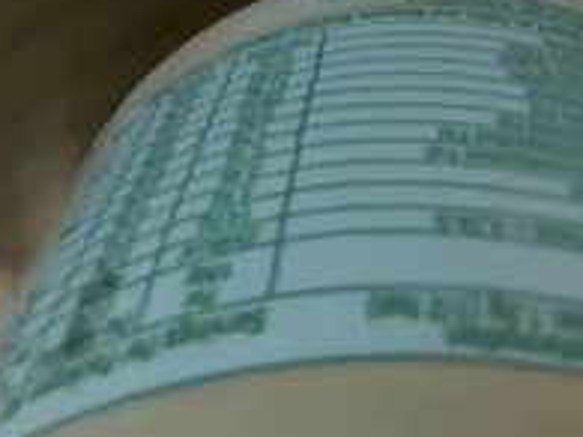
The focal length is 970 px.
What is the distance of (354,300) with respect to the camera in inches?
2.20

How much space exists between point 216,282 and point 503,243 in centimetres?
1.7

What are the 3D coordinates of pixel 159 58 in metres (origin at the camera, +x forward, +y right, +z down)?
(0.095, -0.013, -0.016)

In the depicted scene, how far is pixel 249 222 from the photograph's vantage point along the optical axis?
6.3 cm

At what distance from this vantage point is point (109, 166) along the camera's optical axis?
3.25 inches

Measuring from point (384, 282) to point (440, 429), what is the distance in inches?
0.40

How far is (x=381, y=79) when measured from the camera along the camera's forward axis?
7.1 cm

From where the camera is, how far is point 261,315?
5.7 cm

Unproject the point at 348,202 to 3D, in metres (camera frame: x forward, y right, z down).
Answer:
(0.062, 0.004, -0.001)

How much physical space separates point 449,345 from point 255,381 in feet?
0.035

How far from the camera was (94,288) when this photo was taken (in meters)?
0.067

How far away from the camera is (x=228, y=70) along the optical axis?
3.19 inches

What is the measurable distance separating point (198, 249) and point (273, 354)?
0.011 meters

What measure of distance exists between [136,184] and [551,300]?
34 mm

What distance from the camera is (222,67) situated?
8.2cm

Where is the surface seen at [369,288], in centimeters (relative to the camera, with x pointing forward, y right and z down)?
(5.6, 0.5, 0.4)

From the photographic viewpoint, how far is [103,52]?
95 mm
